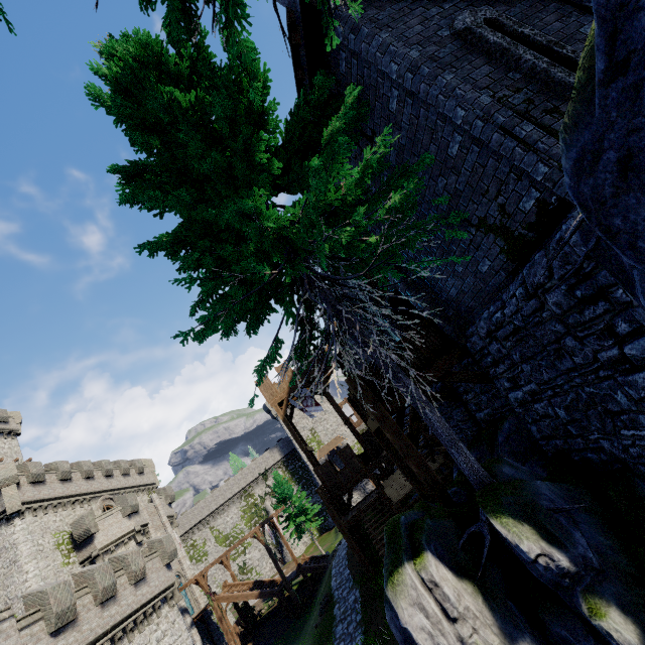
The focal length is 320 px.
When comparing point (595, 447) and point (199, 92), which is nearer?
point (595, 447)

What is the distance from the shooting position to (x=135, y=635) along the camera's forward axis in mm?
19250

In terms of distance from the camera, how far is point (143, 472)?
42438mm

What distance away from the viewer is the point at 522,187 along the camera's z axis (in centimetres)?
478

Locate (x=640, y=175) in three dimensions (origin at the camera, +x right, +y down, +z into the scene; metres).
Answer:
(1.22, -0.56, 1.24)

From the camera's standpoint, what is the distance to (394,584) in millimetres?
4625

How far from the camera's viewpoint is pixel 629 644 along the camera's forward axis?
3.12 meters

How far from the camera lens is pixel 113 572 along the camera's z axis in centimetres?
1930

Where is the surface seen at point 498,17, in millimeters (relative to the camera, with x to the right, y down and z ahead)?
(2848, -4937, 5223)

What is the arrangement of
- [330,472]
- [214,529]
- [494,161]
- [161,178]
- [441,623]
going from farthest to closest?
[214,529] > [330,472] > [161,178] > [494,161] > [441,623]

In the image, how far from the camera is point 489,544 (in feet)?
15.2

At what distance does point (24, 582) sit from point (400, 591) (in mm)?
33444

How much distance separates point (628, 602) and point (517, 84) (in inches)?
262

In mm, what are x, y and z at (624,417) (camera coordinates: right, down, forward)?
(4409, 1391, 4711)

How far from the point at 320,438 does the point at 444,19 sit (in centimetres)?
5661

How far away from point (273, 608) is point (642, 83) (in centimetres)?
4374

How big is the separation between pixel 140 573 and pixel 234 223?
26966mm

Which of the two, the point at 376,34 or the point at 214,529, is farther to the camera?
the point at 214,529

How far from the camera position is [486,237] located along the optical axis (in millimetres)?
5957

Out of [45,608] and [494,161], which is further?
[45,608]

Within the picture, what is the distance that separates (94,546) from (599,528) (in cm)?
3721

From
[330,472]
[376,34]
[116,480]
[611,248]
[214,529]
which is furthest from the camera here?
[214,529]

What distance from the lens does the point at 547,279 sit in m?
4.85
